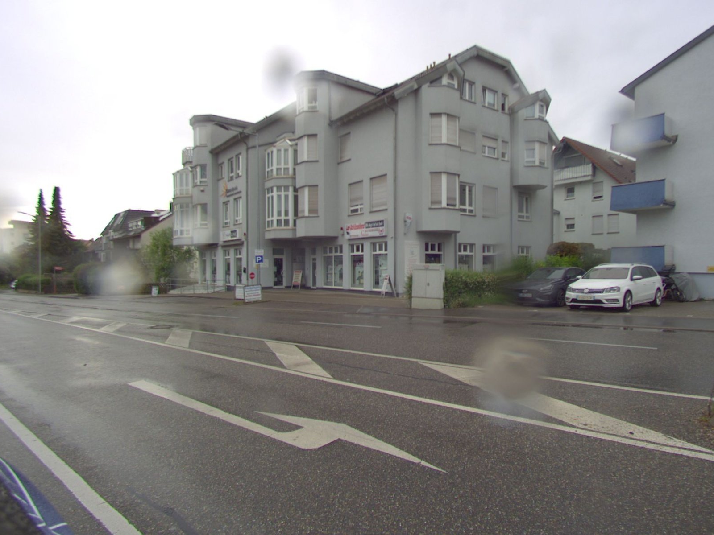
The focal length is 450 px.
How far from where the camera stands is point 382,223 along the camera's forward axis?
22.1 metres

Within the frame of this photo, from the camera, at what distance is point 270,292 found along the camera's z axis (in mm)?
28111

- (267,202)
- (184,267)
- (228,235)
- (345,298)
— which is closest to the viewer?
(345,298)

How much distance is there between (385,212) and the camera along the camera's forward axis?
21.9m

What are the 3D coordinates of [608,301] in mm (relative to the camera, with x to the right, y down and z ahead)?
(7501, 996, 12990)

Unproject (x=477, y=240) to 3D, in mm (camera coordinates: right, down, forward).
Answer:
(6718, -1432, 24476)

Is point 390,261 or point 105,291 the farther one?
point 105,291

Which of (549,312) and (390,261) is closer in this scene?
(549,312)

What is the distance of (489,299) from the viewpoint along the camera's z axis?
55.8ft

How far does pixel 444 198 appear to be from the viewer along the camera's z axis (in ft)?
70.0

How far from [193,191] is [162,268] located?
9.36 metres

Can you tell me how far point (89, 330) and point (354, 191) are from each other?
14.7 metres

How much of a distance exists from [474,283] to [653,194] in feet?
28.4

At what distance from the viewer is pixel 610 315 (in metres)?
12.7

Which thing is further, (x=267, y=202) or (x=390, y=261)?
(x=267, y=202)

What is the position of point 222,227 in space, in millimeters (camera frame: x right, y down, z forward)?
(-9445, -2731, 31804)

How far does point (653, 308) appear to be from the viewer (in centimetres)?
1482

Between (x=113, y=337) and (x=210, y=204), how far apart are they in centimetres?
2230

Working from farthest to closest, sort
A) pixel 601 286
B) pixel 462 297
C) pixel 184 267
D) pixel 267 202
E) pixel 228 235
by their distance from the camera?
pixel 184 267 → pixel 228 235 → pixel 267 202 → pixel 462 297 → pixel 601 286

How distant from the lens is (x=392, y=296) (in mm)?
21306

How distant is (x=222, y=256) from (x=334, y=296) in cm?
1162

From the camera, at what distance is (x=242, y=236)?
28.8m

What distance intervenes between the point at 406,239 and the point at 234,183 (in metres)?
14.2
